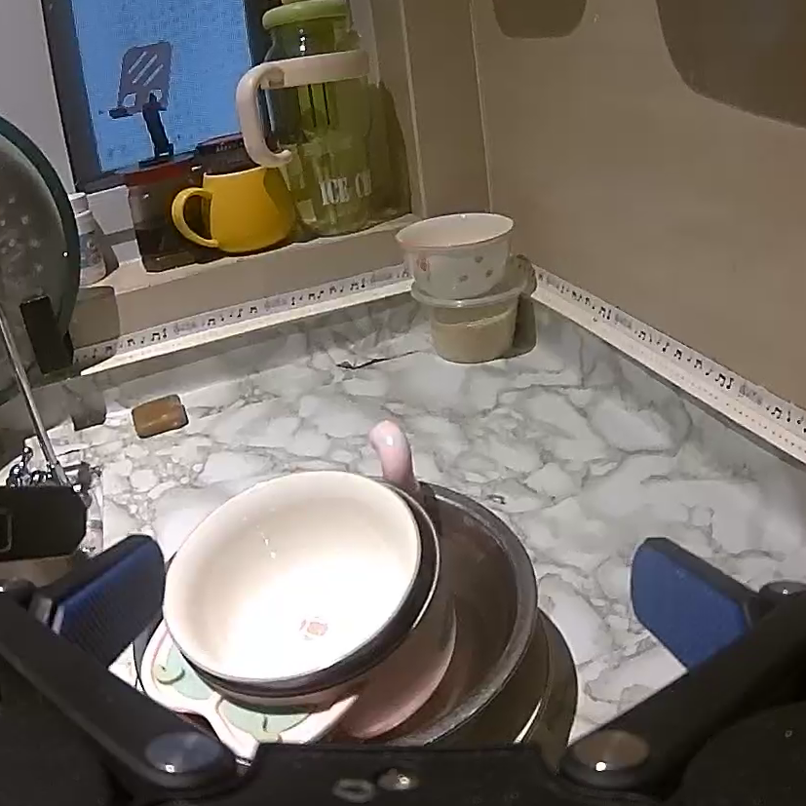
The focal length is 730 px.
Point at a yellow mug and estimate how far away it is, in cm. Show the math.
Position in the image: (250, 209)
Endpoints: (172, 221), (293, 204)
Span in pixels = sqrt((293 - 172)**2 + (221 - 204)**2) = 122 px
Actual span ~ 12.1 cm
Distance from the camera = focal length * actual span / span in pixels = 730 * 12.1 / 122 = 72.4 cm
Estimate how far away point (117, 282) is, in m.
0.696
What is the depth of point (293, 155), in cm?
69.7
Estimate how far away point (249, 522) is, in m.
0.335
